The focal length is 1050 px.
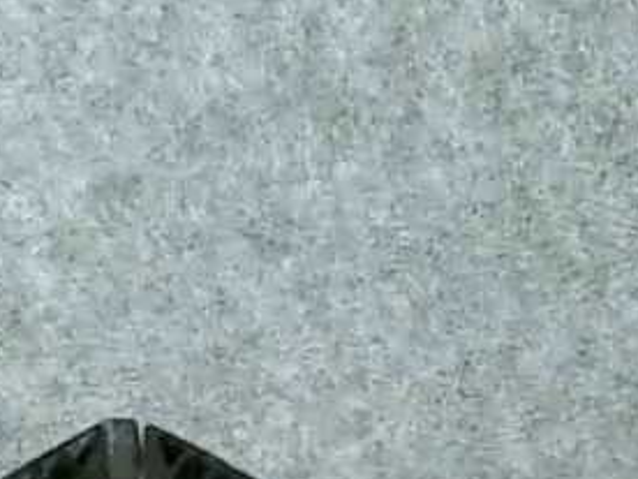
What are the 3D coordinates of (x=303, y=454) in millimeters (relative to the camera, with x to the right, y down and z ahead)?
(-3, 43, 210)

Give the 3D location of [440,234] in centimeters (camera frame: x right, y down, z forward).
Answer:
(2.4, -0.1, 21.2)

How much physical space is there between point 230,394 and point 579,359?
0.07 metres

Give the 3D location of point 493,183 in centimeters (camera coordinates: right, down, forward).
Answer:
(3.4, -1.1, 21.3)

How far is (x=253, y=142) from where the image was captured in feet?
0.69

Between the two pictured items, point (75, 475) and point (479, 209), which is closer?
point (75, 475)

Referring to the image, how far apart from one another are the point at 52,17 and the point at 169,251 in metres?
0.05

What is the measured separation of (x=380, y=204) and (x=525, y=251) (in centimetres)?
2.9

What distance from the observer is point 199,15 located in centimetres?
21.2

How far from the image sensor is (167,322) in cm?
21.0

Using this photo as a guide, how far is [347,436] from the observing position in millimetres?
210

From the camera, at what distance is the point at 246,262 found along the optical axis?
0.691ft

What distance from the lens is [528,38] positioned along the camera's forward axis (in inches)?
8.43

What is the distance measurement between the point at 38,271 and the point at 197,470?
9.9 centimetres

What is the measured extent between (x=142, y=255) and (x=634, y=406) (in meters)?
0.10

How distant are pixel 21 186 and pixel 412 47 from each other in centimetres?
8.3

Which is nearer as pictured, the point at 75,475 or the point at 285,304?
the point at 75,475

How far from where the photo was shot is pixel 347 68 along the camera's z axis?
21.3cm

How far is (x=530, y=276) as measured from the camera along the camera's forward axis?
213mm

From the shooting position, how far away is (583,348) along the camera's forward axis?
0.697 feet
